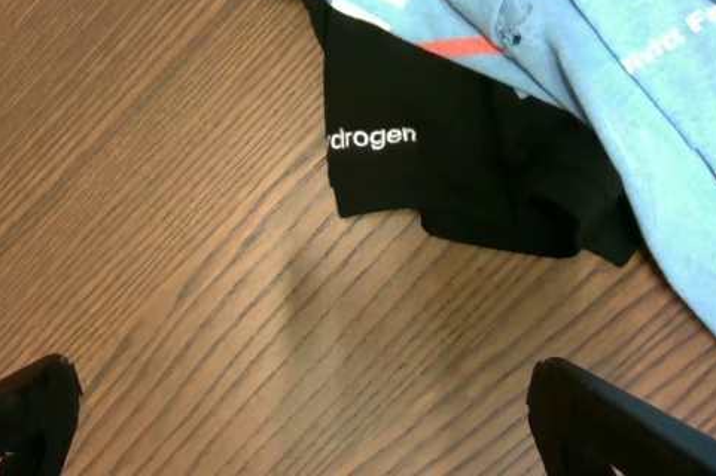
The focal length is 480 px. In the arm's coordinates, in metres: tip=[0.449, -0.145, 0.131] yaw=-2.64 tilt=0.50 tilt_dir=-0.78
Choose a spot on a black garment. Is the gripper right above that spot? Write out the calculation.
Black garment: pixel (503, 173)
Going straight down, the gripper lands at: (347, 292)
Offset right in the picture ~ 0.069 m
Offset up in the picture ~ 0.055 m
Picture right, in the arm's axes = (cos(yaw), sin(yaw)) = (cos(-2.64), sin(-2.64)) = (-0.877, -0.481)
Picture up, in the arm's axes = (-sin(yaw), cos(yaw)) = (0.481, -0.877)
Move = offset right * picture right + offset up * picture up = 0.069 * (-0.877, -0.481) + 0.055 * (0.481, -0.877) = (-0.034, -0.081) m
New position = tip + move = (0.449, -0.145) + (-0.034, -0.081) = (0.415, -0.226) m
Length of the move = sqrt((-0.034)**2 + (-0.081)**2) = 0.088 m
Lined up (within 0.02 m)? 0.088 >= 0.02, so no
